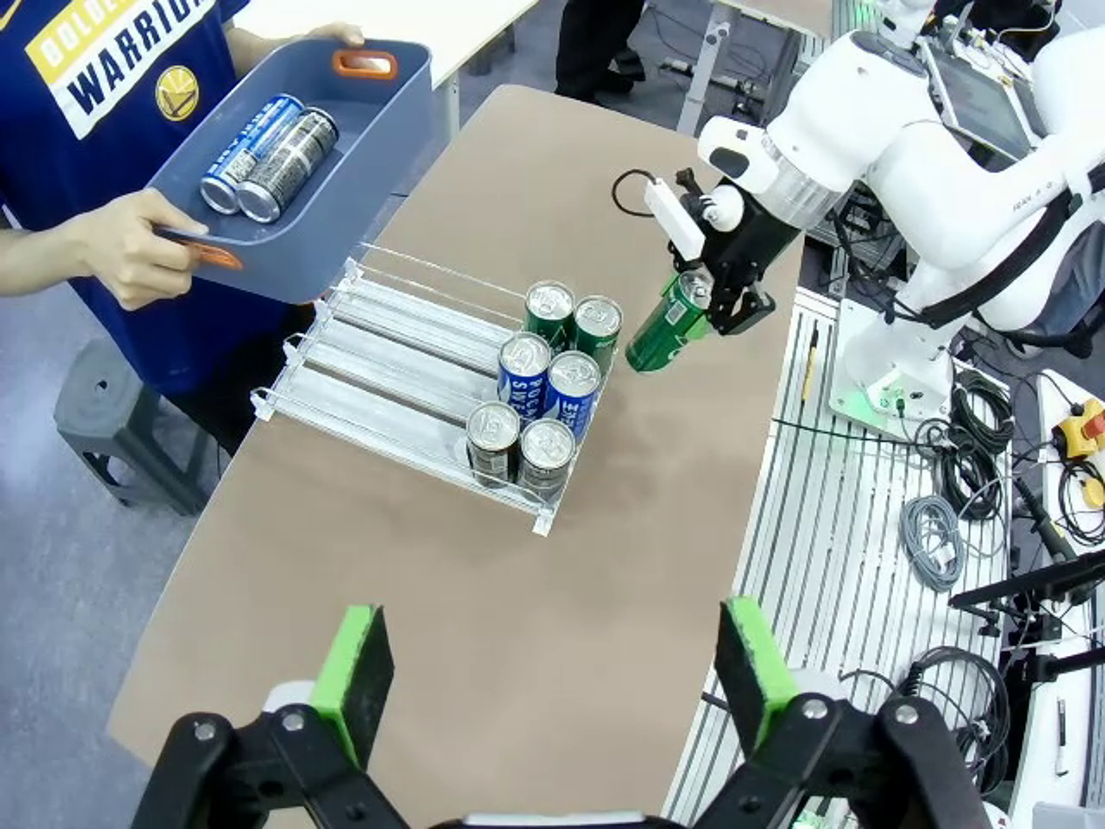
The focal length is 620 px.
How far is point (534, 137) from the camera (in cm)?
96.3
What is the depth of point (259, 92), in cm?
53.0
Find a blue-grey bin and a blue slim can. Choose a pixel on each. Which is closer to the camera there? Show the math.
Blue-grey bin: at (285, 259), depth: about 45.0 cm
Blue slim can: at (574, 372), depth: about 60.3 cm
Comparison: 45.0 < 60.3
Closer to the camera: blue-grey bin
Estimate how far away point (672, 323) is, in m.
0.633
